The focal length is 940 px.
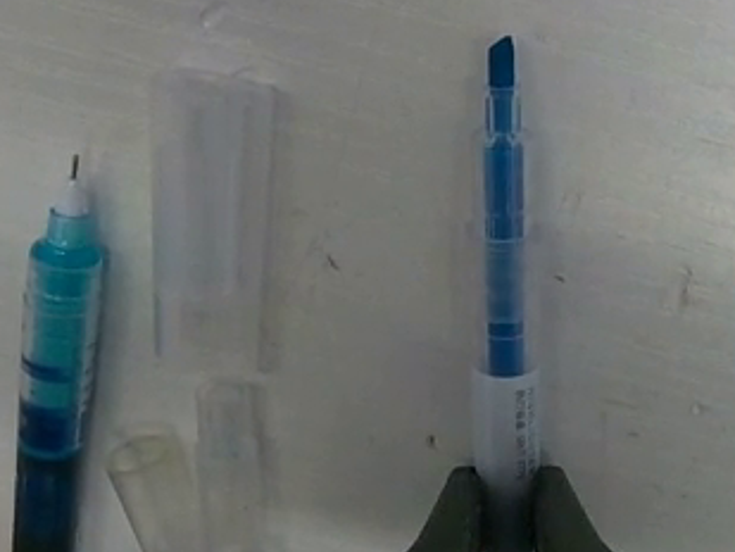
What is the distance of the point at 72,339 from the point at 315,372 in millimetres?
34

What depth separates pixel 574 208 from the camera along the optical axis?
126 mm

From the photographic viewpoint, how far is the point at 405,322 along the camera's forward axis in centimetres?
13.7

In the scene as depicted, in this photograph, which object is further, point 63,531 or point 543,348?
point 63,531

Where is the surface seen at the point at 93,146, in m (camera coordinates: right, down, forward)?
(-0.036, -0.017, 0.134)

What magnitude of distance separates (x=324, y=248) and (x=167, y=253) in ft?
0.074

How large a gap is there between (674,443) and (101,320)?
0.289 ft

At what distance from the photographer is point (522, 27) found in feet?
0.385

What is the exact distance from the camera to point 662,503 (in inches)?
5.62

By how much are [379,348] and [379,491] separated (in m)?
0.026

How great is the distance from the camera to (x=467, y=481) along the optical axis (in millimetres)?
134

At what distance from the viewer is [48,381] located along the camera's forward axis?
144 millimetres

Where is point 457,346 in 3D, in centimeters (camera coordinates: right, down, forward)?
(1.3, 1.0, 13.7)

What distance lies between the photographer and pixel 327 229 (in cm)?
13.3

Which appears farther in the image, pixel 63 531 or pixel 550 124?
pixel 63 531

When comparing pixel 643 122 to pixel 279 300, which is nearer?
pixel 643 122

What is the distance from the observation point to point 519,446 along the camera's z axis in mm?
139
